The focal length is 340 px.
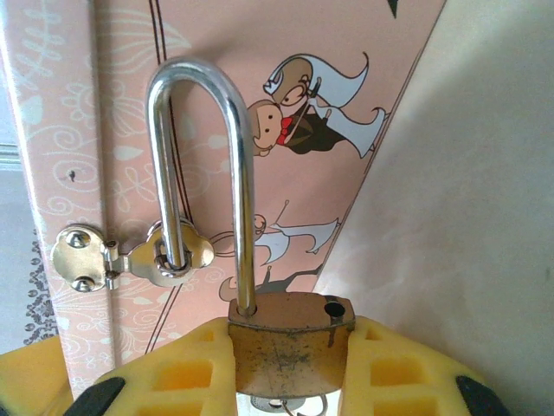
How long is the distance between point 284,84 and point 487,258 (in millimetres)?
59

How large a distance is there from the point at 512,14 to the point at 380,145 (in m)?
0.04

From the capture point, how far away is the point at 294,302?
9.0 centimetres

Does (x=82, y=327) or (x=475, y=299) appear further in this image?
(x=82, y=327)

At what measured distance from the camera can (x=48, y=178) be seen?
0.264 feet

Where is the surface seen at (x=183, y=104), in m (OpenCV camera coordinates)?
(-0.022, -0.025, 0.078)

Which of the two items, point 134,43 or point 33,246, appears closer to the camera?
point 134,43

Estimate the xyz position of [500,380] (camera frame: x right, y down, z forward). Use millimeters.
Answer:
(44, 33, 66)

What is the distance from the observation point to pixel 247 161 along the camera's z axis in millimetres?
71

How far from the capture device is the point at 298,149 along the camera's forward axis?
0.305 feet

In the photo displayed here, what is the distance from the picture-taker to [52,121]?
7.3 cm

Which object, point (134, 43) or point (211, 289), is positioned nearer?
point (134, 43)

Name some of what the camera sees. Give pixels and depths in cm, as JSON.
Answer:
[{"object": "padlock", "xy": [290, 342], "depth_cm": 8.0}, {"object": "shackle", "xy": [199, 78], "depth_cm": 6.6}]

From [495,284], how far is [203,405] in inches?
2.36

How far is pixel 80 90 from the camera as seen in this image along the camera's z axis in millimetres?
71

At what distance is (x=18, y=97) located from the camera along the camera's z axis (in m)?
0.07

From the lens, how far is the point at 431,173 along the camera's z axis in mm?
81

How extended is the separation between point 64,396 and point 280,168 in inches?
5.39
